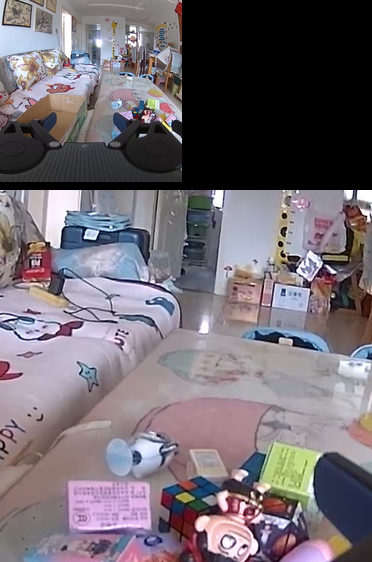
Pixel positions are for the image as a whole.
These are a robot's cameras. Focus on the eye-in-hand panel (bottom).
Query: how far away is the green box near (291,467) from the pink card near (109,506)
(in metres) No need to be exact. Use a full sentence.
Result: The real-world distance between the pink card near (109,506) and the green box near (291,467) is approximately 0.17 m.
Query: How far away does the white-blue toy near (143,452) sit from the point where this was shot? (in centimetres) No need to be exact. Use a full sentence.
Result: The distance between the lens and the white-blue toy near (143,452) is 55 cm.
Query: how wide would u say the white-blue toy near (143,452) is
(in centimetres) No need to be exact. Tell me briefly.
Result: In reality, the white-blue toy near (143,452) is 5 cm wide.
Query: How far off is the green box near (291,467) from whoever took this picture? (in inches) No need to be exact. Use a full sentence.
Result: The green box near (291,467) has a depth from the camera of 18 in.
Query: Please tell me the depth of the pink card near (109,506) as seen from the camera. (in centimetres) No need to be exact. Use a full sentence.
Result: The camera is separated from the pink card near (109,506) by 40 cm.
